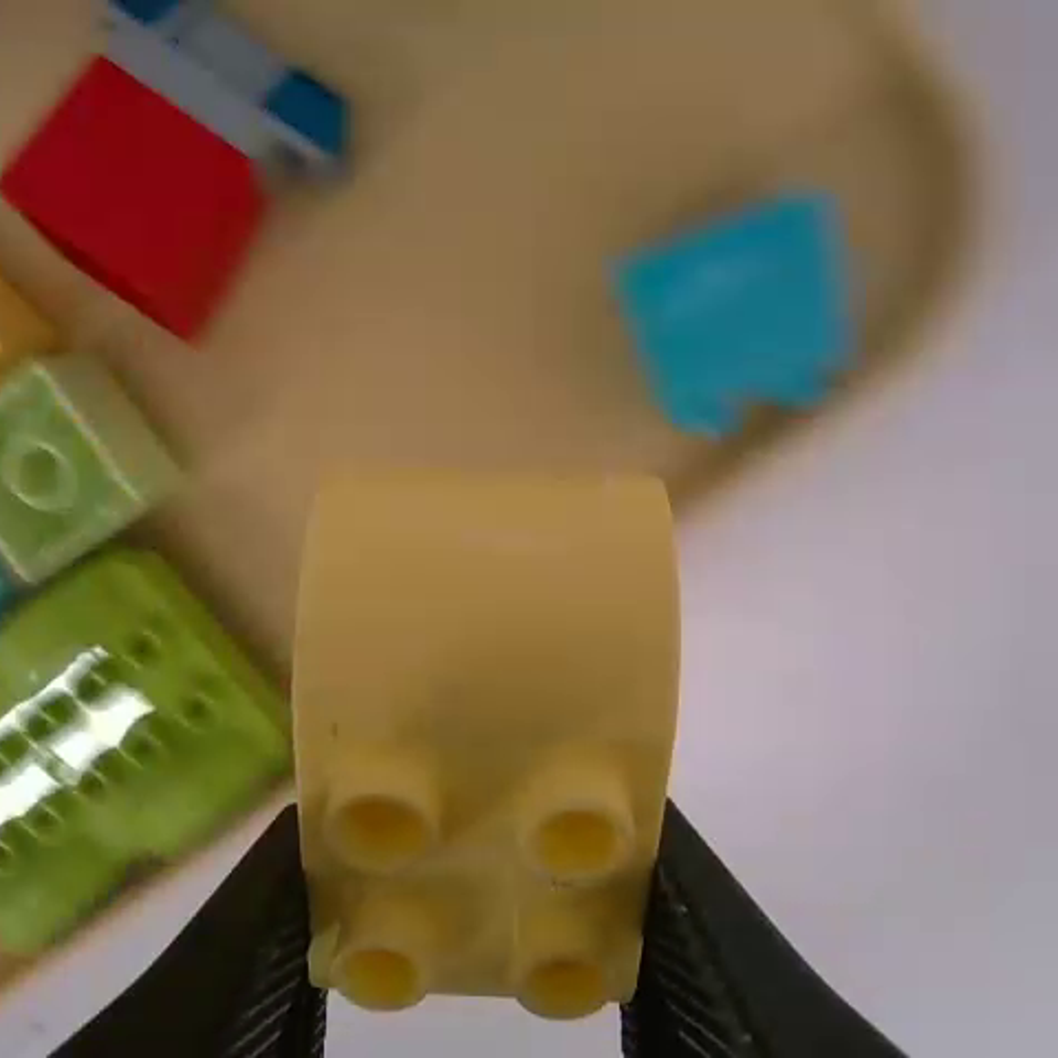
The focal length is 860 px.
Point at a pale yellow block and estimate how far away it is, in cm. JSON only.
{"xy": [488, 717], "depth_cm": 7.6}
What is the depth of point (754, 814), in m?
0.184
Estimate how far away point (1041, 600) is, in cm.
16.2
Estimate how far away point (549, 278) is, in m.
0.157
